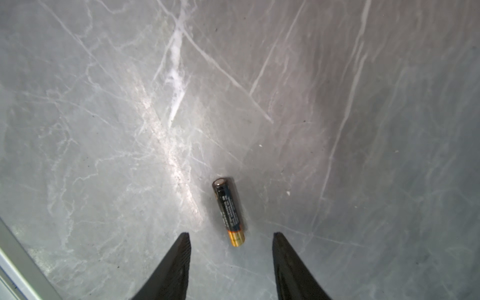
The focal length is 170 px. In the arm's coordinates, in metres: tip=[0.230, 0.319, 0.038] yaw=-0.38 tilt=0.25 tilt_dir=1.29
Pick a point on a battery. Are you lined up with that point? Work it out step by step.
Battery: at (222, 191)
Where the gripper would land: (232, 223)
Offset right in the picture ≈ -0.006 m
Offset up in the picture ≈ 0.021 m
Picture right, in the arm's axes = (cos(yaw), sin(yaw)) = (cos(-0.38), sin(-0.38)) = (0.929, -0.371)
Picture up, in the arm's axes = (-sin(yaw), cos(yaw)) = (0.371, 0.929)
Move = offset right × picture right + offset up × picture up = -0.006 × (0.929, -0.371) + 0.021 × (0.371, 0.929) = (0.002, 0.022) m
Goal = tip + move = (0.230, 0.319) + (0.002, 0.022) = (0.232, 0.341) m
Distance to move = √(0.002² + 0.022²) = 0.022 m
Lined up (within 0.02 m)? 0.022 ≥ 0.02, so no
